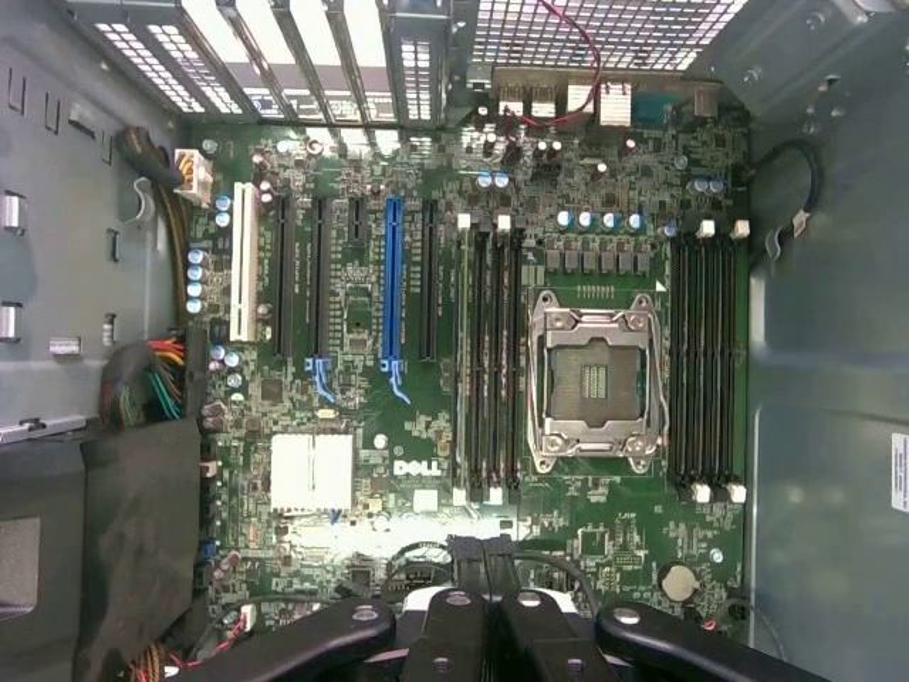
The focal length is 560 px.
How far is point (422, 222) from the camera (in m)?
0.32
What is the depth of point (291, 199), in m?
0.32
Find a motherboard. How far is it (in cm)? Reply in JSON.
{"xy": [477, 330], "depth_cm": 31.9}
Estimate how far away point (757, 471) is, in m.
0.32
